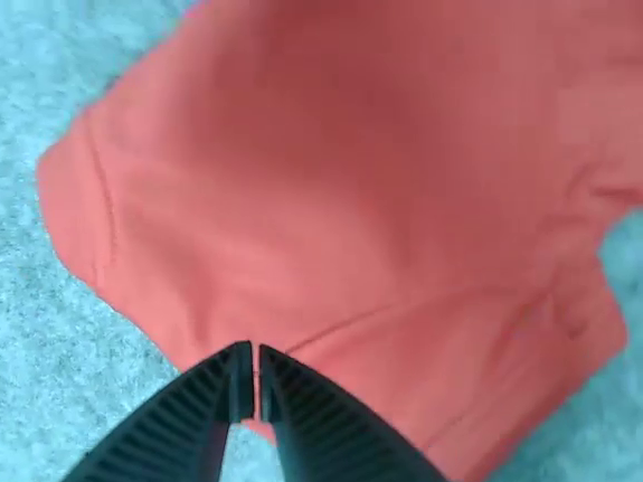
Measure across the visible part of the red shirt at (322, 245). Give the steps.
Actual span ≈ 21.0 cm
Endpoints: (55, 245), (599, 245)
Span in pixels = 599 − 55 = 544 px
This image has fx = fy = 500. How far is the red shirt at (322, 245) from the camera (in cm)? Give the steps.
Distance = focal length × actual span / span in pixels = 500 × 21.0 / 544 = 19.3 cm
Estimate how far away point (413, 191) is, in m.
0.177
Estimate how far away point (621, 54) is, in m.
0.165
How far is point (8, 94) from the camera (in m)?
0.200
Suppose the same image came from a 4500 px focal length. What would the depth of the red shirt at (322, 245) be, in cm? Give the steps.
Distance = focal length × actual span / span in pixels = 4500 × 21.0 / 544 = 173.7 cm
